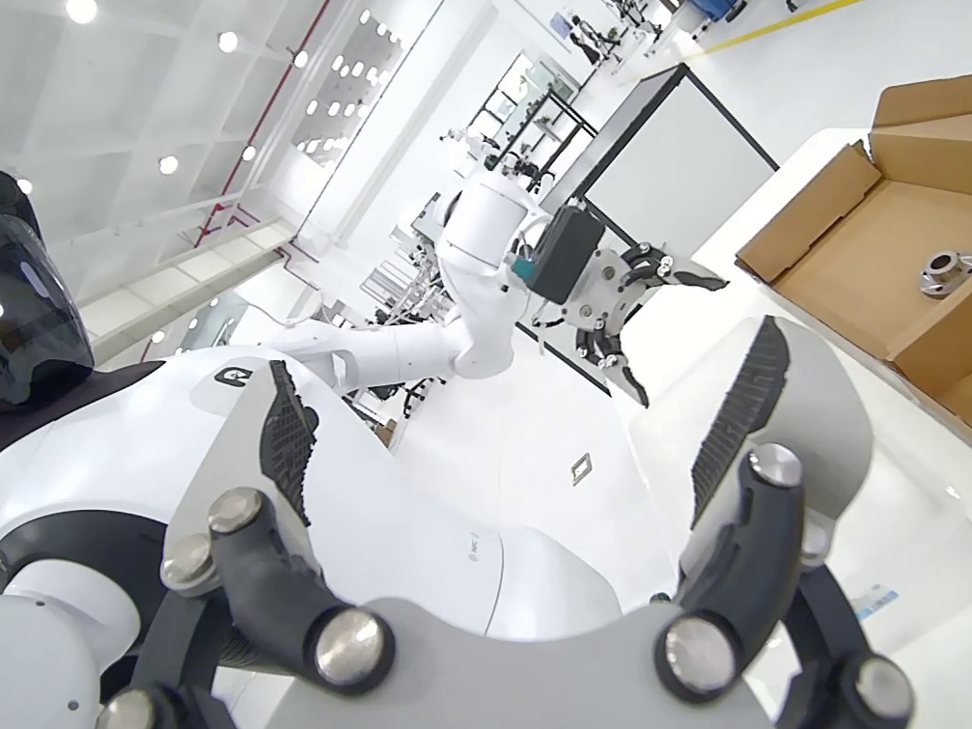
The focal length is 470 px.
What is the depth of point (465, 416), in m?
4.00
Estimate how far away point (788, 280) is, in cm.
63.4
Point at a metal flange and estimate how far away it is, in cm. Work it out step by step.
Pixel: (949, 267)
Edge pixels: (921, 293), (968, 252)
Size in the image = sqrt((968 - 921)^2 + (293 - 252)^2) = 62 px
Real size: about 5.9 cm
Distance = focal length * real size / size in the image = 470 * 5.9 / 62 = 44.7 cm
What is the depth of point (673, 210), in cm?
111.8
